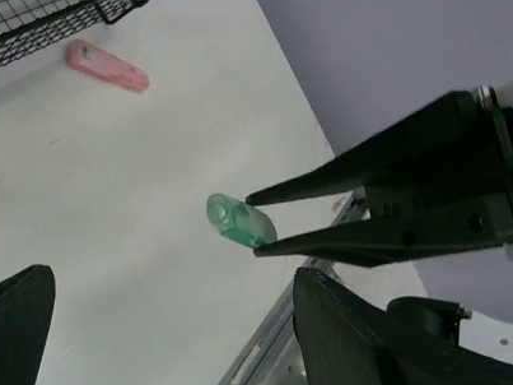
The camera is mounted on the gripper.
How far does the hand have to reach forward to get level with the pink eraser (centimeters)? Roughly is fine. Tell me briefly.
Around 31 centimetres to go.

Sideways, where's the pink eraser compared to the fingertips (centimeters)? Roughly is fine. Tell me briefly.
7 centimetres to the left, more or less.

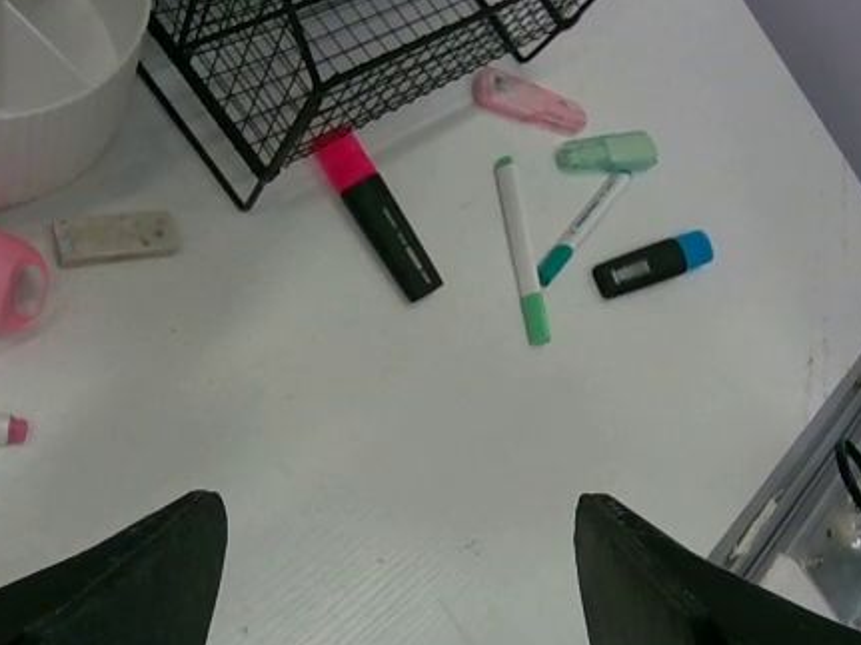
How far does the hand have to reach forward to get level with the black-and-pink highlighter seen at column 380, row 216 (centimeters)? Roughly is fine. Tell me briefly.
Around 28 centimetres to go.

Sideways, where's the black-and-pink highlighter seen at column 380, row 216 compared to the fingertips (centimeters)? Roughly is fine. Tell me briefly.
2 centimetres to the left, more or less.

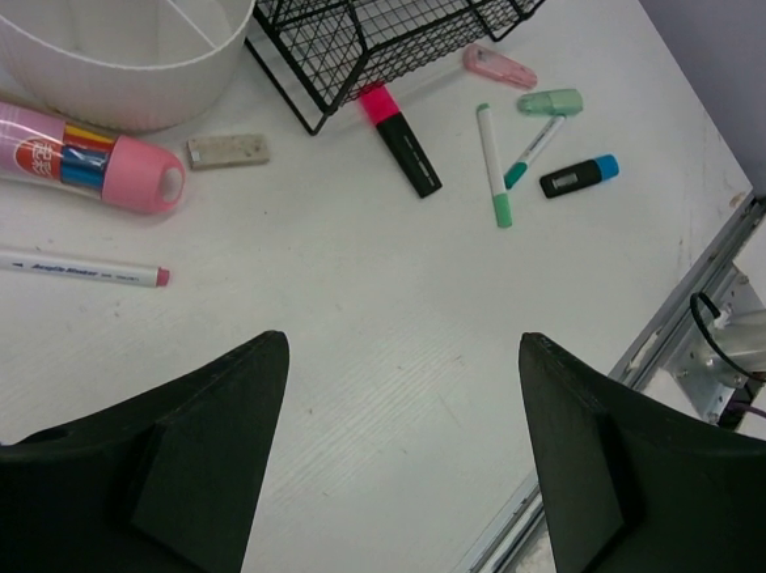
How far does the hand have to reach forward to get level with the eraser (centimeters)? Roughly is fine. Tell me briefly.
Around 22 centimetres to go.

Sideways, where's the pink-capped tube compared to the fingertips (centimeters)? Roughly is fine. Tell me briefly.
19 centimetres to the left, more or less.

